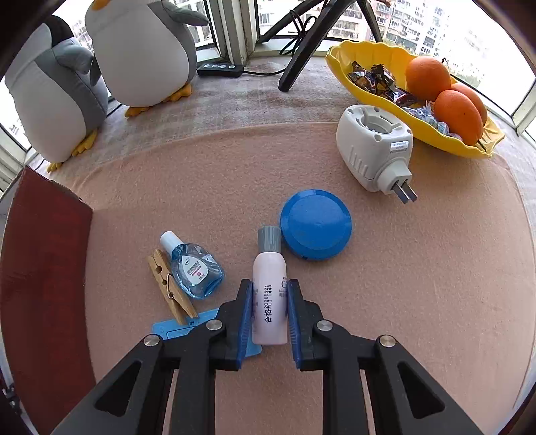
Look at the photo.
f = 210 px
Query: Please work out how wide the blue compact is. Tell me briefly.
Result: The estimated width of the blue compact is 5.0 cm.
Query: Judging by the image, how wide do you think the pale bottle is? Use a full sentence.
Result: To fit around the pale bottle, the fingers should spread 1.9 cm.
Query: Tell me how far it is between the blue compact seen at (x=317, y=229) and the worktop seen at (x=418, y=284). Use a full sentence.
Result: As the crow flies, the blue compact to the worktop is 9.7 cm.
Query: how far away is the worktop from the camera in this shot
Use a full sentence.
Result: From where the picture was taken, the worktop is about 12.9 cm away.
